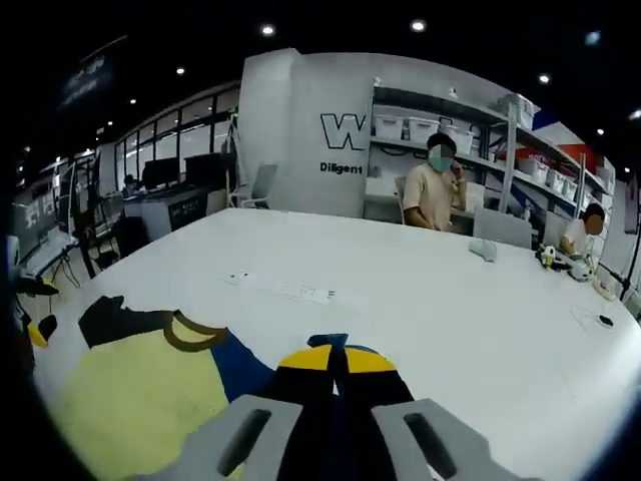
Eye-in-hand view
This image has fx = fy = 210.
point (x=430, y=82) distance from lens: 1.76 m
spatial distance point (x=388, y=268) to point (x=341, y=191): 2.13 m
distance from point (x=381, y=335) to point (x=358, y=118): 2.53 m
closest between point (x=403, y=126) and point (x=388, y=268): point (x=388, y=268)
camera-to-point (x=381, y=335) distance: 0.32 m
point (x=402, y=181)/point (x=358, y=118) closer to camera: point (x=402, y=181)
